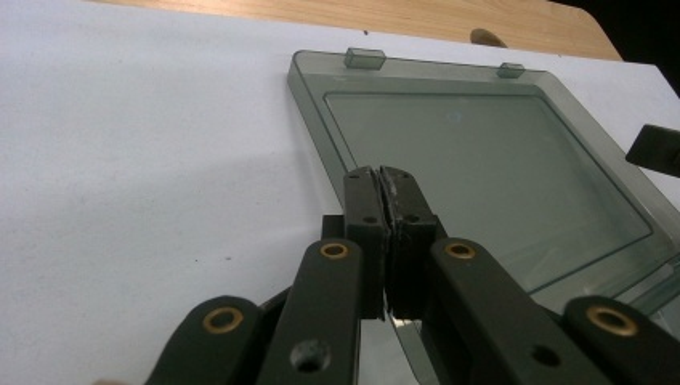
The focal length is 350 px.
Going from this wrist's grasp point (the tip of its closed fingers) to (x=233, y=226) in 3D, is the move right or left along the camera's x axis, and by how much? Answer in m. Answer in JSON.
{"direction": "left", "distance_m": 0.046}

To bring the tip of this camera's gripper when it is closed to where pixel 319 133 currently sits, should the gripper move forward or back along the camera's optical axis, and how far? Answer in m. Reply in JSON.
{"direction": "forward", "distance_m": 0.033}

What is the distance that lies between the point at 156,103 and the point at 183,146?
0.063 ft

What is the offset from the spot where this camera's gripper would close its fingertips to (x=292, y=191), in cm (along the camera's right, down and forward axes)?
(-2.8, -0.2, 2.2)

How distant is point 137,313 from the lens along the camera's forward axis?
9.8 cm

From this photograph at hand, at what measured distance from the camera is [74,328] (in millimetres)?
91

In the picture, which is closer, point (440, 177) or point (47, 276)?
point (47, 276)

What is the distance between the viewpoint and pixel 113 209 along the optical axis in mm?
105

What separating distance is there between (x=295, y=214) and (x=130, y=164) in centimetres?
5.7

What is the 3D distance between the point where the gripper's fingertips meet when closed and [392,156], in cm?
5.7

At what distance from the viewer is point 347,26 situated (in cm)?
22.3

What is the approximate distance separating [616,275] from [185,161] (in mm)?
218

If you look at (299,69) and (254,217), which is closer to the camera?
(254,217)

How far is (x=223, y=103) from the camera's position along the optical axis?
0.447 ft

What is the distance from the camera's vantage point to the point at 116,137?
11.4cm

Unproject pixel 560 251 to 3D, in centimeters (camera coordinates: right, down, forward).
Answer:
(11.3, 3.0, 17.8)

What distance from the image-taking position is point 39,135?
0.105 meters

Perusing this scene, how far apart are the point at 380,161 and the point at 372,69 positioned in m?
0.055

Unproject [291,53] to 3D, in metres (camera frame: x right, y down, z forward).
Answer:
(-0.023, -0.065, 0.162)

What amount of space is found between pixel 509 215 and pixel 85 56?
19.2 centimetres

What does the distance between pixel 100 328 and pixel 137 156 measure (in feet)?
0.174

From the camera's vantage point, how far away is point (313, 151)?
145mm

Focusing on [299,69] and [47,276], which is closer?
[47,276]

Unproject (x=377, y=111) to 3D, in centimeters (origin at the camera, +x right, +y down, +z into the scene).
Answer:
(1.9, -4.0, 17.3)

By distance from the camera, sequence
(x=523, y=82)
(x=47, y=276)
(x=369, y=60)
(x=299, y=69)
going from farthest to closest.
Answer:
(x=523, y=82) → (x=369, y=60) → (x=299, y=69) → (x=47, y=276)

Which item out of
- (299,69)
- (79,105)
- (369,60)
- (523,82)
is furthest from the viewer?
(523,82)

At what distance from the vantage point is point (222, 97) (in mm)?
137
